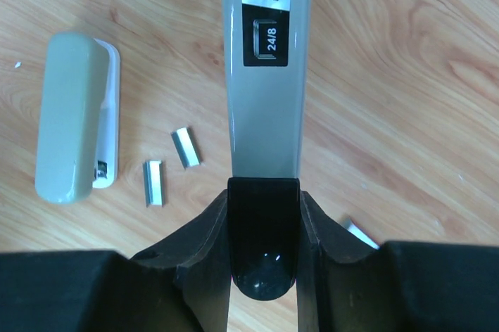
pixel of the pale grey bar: (70, 114)
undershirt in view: No
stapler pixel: (267, 114)
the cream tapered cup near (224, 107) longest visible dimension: Cream tapered cup not found
